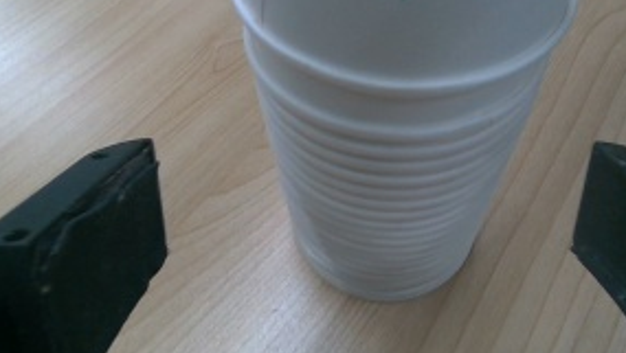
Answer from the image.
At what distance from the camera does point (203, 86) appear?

That's 24.0 centimetres.

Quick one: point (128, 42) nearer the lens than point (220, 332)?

Nope.

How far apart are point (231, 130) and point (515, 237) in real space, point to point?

approx 13.1 centimetres

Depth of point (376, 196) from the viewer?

It's 11.4 centimetres away.

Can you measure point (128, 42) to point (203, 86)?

Roughly 5.8 centimetres.

